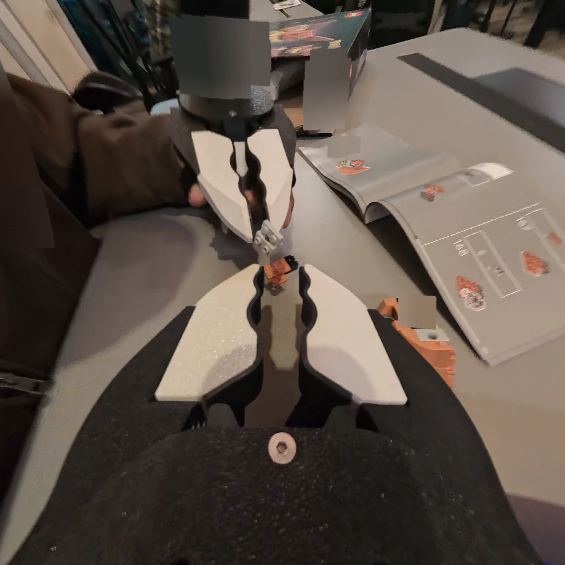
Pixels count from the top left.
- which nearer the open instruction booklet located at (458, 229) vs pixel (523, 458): Pixel (523, 458)
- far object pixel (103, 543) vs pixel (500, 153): Pixel (500, 153)
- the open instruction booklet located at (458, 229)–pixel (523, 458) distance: 16 cm
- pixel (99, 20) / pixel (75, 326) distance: 212 cm
